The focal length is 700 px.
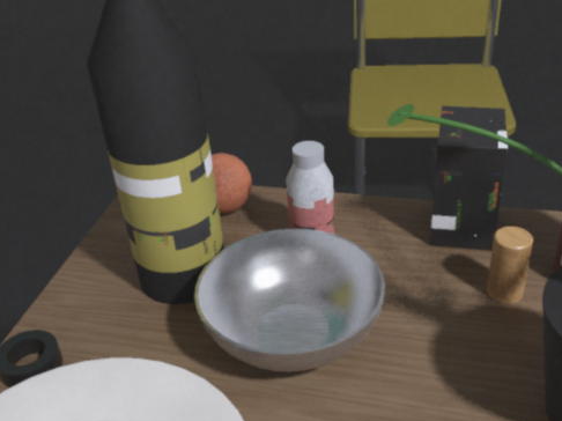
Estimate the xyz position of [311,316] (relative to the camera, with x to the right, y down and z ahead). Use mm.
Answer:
(28, 97, 639)

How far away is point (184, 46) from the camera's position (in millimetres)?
559

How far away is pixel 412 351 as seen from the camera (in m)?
0.601

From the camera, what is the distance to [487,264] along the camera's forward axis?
2.261 ft

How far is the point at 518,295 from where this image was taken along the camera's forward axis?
63.7 centimetres

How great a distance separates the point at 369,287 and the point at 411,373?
8.4cm

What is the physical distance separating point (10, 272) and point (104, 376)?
5.804 ft

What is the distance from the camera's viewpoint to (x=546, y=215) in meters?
0.749

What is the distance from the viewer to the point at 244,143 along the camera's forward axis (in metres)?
2.787

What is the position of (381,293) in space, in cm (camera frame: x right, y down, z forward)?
(8.4, 6.9, 58.2)

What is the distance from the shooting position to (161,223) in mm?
616

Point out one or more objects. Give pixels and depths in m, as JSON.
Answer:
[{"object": "box", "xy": [468, 179], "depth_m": 0.665}, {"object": "cylinder", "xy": [509, 264], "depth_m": 0.615}, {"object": "bottle", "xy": [310, 190], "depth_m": 0.674}]

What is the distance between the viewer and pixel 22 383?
57.5 cm

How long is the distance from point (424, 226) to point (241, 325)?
240 millimetres
